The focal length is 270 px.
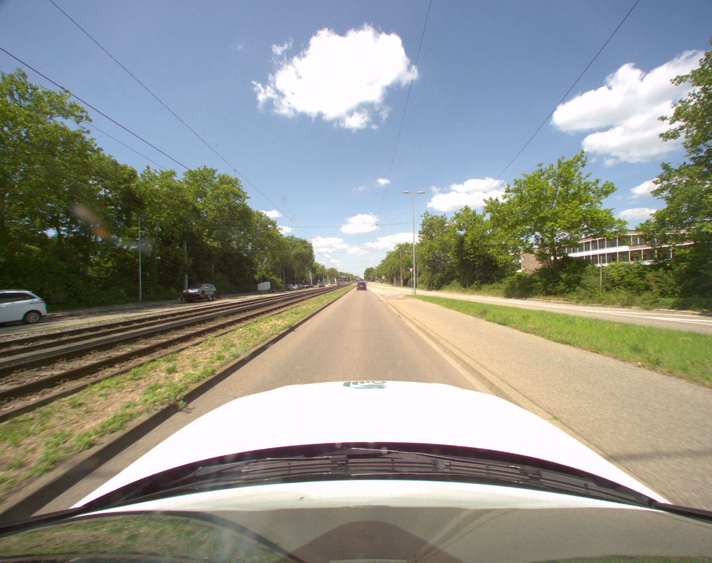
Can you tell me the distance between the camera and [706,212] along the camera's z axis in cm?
1199

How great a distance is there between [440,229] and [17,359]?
4377 cm

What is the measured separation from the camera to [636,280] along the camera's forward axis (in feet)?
56.5

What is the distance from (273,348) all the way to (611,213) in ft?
86.7

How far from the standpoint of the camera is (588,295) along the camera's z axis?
18.9 m

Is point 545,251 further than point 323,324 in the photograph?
Yes

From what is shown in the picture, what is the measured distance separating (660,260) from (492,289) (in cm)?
1454

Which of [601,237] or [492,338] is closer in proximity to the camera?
[492,338]

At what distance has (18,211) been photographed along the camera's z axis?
67.4 ft

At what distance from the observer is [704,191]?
40.6 feet

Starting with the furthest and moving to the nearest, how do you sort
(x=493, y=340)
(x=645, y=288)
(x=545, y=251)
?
(x=545, y=251) > (x=645, y=288) > (x=493, y=340)

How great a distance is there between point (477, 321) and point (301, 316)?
6.41 m

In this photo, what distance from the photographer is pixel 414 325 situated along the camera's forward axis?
8.80 metres

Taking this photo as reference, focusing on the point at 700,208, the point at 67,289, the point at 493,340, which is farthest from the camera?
the point at 67,289

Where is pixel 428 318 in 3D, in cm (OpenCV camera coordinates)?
(262, 130, 949)

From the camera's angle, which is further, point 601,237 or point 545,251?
point 545,251

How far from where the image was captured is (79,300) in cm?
2145

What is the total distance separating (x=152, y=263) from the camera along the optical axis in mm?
29078

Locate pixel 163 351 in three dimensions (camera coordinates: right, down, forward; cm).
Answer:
(-441, 158, 621)

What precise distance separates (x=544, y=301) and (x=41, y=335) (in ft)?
95.4

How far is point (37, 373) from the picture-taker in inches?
195

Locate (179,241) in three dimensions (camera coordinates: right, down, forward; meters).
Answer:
(-20.92, -4.67, 32.04)

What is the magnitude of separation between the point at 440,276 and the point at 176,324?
138 feet
